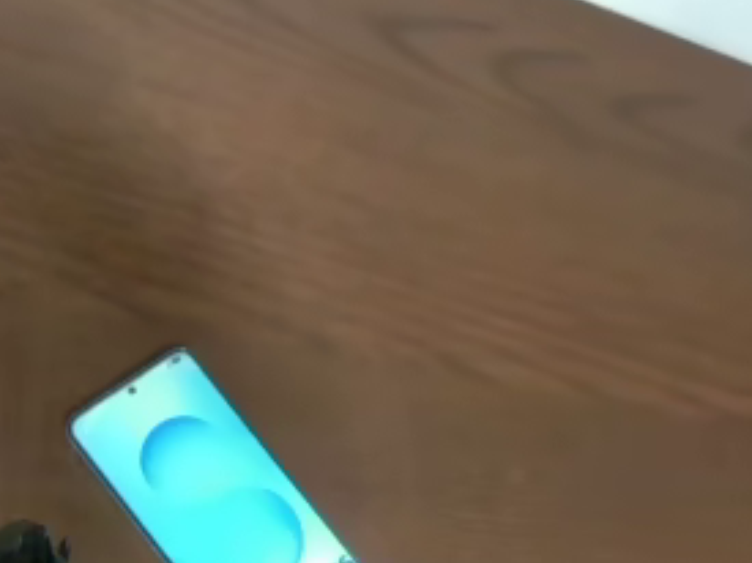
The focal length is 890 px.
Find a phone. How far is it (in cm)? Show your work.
Pixel: (233, 526)
Edge pixels: (159, 554), (278, 462)
Apparent size = √((278 - 159)² + (554 - 462)²) = 150 px
Real size ≈ 6.7 cm
Distance = focal length × real size / apparent size = 890 × 6.7 / 150 = 39.8 cm
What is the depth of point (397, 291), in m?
0.518
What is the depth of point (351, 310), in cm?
49.8
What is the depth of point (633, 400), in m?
0.562
